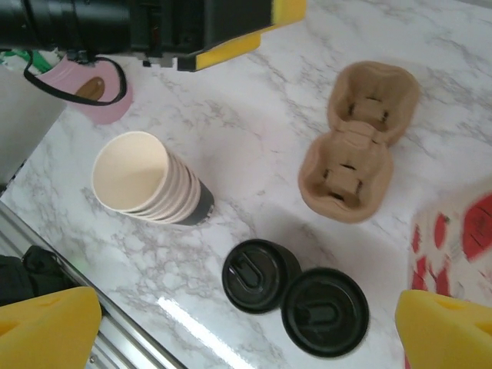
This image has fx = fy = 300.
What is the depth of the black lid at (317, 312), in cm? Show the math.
Actual size ≈ 8.5 cm
Endpoints: (282, 312), (368, 312)
Size in the image = 368 − 282 = 86 px
Depth = focal length × actual size / size in the image = 300 × 8.5 / 86 = 29.7 cm
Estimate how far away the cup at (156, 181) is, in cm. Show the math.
Actual size ≈ 7.7 cm
Endpoints: (127, 214), (177, 158)
Size in the image = √((177 − 127)² + (214 − 158)²) = 75 px
Depth = focal length × actual size / size in the image = 300 × 7.7 / 75 = 30.8 cm
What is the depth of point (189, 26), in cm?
15.0
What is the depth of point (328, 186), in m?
0.414
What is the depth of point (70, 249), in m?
0.533
